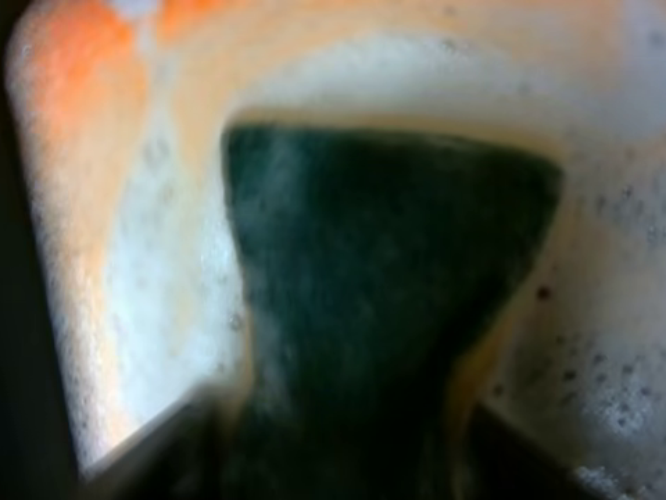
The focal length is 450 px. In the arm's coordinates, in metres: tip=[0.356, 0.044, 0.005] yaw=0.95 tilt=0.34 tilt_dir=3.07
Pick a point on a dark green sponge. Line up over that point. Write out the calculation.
Dark green sponge: pixel (375, 264)
Where the gripper would land: (329, 413)
Gap right in the image ≈ 0.010 m
Gap up in the image ≈ 0.033 m
Image right, in the arm's axes = (cos(yaw), sin(yaw)) = (cos(0.95), sin(0.95)) = (0.582, 0.813)
Image up, in the arm's axes = (-sin(yaw), cos(yaw)) = (-0.813, 0.582)
Move = gap right × image right + gap up × image up = 0.010 × (0.582, 0.813) + 0.033 × (-0.813, 0.582) = (-0.021, 0.027) m
Goal = tip + move = (0.356, 0.044) + (-0.021, 0.027) = (0.335, 0.071) m
Distance to move = √((-0.021)² + 0.027²) = 0.034 m
Lined up before moving (within 0.02 m)? 0.034 ≥ 0.02, so no
